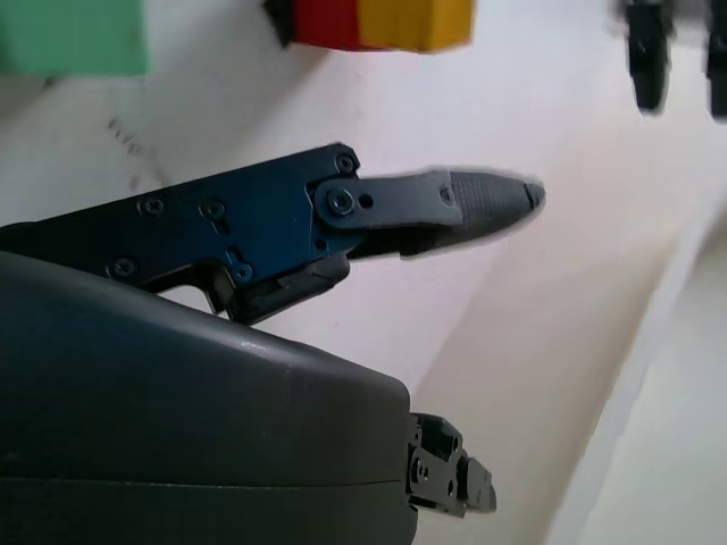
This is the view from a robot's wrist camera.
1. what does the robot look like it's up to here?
It seems to be moving its hand near some coloured objects on a pale surface, with nothing clearly held.
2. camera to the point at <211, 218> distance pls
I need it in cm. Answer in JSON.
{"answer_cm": 8.1}
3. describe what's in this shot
A wrist view of a black robotic hand with jointed fingers over a pale surface, with blurry green, red and yellow-orange objects along the top edge and dark blurry shapes at top right.
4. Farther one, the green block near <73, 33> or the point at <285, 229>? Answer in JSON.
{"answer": "green block near <73, 33>"}
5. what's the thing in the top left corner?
a blurry green block-like object
